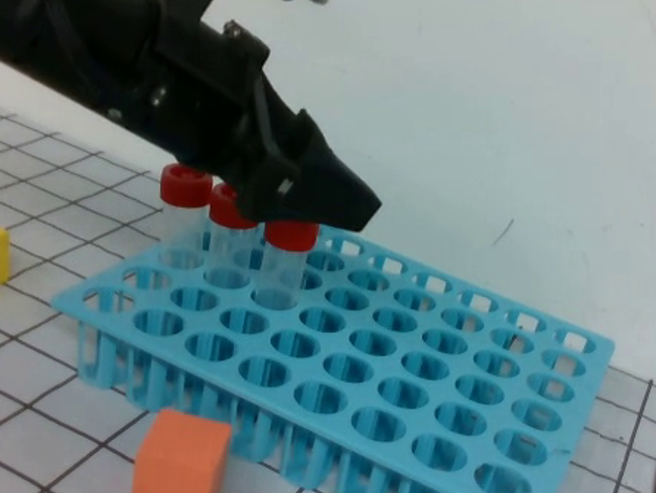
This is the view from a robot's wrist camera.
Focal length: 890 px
[INFO] the spot at pixel <314, 364>/the spot at pixel <644, 87> farther from lens: The spot at pixel <644, 87>
[INFO] distance between the spot at pixel <521, 325> and the rack at <383, 399>: 19 cm
[INFO] camera depth of the rack at <383, 399>: 44 cm
[INFO] the spot at pixel <624, 403>/the spot at pixel <519, 436> closer to camera: The spot at pixel <519, 436>
[INFO] dist the spot at pixel <624, 403> to the spot at pixel <394, 96>: 26 cm
[INFO] the spot at pixel <296, 468> camera depth: 45 cm
[INFO] range the spot at pixel <314, 364> to the spot at pixel <519, 436>: 11 cm
[INFO] distance the spot at pixel <644, 87> to the spot at pixel <296, 468>: 32 cm
